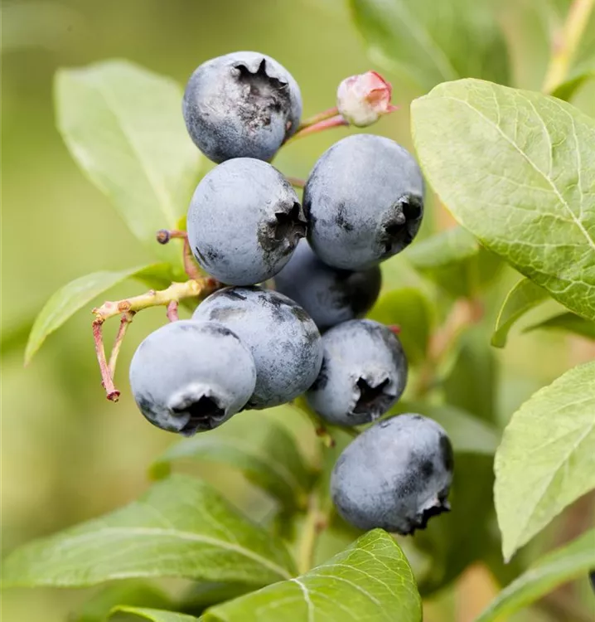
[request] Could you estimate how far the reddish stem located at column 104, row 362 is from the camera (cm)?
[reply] 15 cm
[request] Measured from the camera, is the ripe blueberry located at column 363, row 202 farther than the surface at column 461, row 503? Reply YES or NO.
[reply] NO
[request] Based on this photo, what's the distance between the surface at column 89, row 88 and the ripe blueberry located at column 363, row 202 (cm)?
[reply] 9 cm
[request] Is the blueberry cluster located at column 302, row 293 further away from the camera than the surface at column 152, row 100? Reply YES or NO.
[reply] NO
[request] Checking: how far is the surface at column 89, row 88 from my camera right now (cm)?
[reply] 22 cm
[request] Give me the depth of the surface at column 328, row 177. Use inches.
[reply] 6 in
